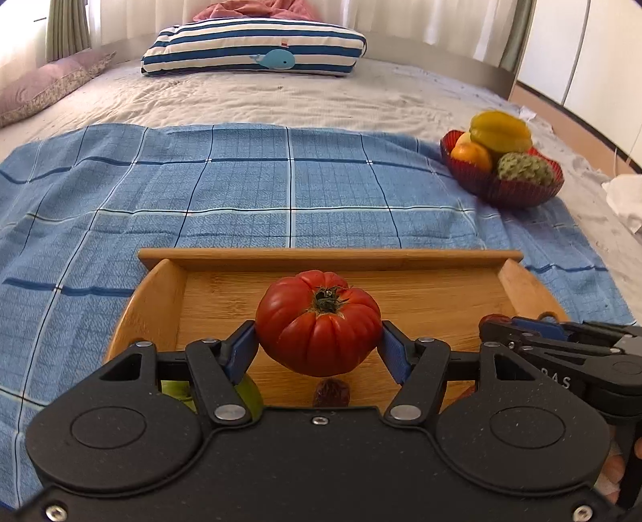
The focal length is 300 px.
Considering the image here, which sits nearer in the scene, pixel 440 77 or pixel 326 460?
pixel 326 460

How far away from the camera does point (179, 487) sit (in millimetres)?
36

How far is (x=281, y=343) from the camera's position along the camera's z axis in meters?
0.129

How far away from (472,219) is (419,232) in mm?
92

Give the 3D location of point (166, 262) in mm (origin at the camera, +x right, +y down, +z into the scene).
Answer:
(-119, 7, 211)

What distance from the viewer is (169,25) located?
936 mm

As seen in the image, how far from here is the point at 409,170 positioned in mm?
405

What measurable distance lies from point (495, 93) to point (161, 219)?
170.7 cm

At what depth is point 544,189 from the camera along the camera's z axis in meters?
0.330

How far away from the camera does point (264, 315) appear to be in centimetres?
13.6

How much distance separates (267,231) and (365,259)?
99mm

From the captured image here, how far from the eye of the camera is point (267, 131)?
1.307 ft

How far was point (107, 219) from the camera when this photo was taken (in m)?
0.257

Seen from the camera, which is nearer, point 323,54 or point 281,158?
point 281,158

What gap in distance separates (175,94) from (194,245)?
53.7 cm

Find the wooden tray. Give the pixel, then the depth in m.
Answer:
(328,254), 0.239 m

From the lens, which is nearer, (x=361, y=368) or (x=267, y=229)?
(x=361, y=368)

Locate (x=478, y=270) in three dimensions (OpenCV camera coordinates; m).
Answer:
(0.159, 0.018, 0.272)
